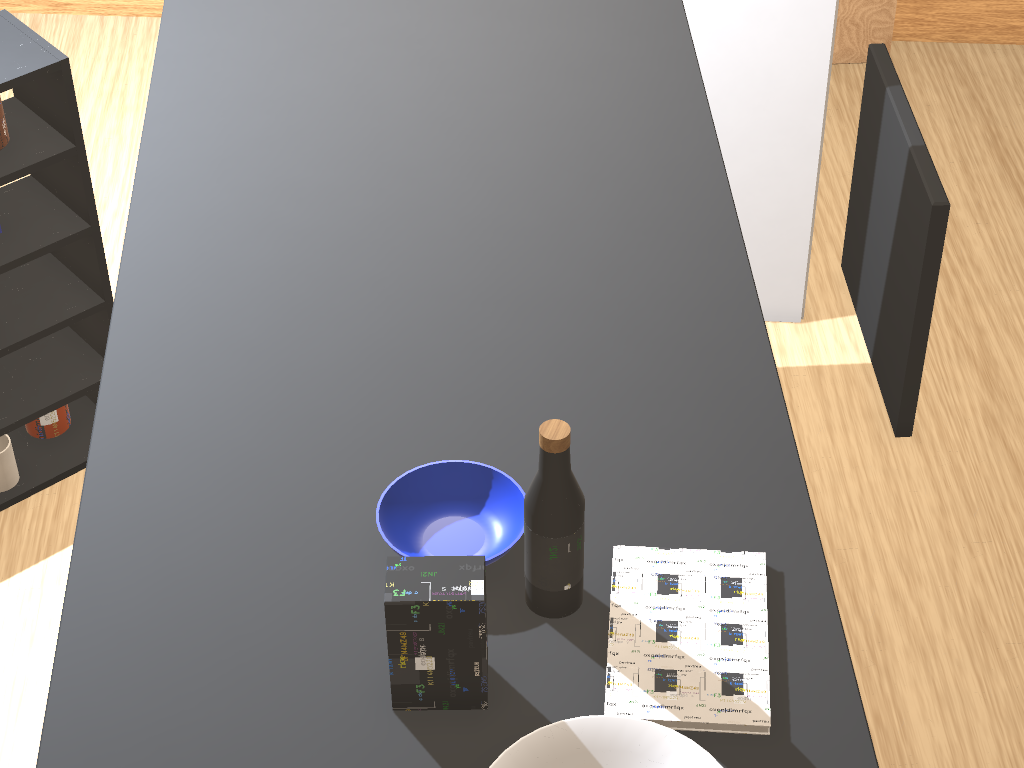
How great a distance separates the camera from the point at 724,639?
74.71 inches

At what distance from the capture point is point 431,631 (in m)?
1.776

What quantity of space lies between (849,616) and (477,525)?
50.38 inches

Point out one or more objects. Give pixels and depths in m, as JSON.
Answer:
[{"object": "book", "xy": [689, 639], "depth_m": 1.898}, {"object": "bottle", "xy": [554, 528], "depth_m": 1.857}]

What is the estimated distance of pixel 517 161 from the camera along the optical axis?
258.0 centimetres

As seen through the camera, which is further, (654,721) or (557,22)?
(557,22)

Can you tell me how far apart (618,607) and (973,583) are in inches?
56.62

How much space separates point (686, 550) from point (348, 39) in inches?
45.93

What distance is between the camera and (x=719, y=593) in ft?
6.383

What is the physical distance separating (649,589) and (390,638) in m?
0.307

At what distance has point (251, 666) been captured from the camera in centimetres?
189.5

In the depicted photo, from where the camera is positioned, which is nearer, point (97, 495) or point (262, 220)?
point (97, 495)

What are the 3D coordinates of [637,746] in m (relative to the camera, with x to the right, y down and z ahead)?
(0.119, 0.342, 1.797)

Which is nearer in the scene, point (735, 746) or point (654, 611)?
point (735, 746)

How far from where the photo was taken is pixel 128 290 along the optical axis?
2.369 meters

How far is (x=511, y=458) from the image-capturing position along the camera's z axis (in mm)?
2125

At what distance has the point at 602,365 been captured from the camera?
224.7 centimetres

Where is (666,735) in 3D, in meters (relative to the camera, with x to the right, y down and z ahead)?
(0.146, 0.332, 1.799)
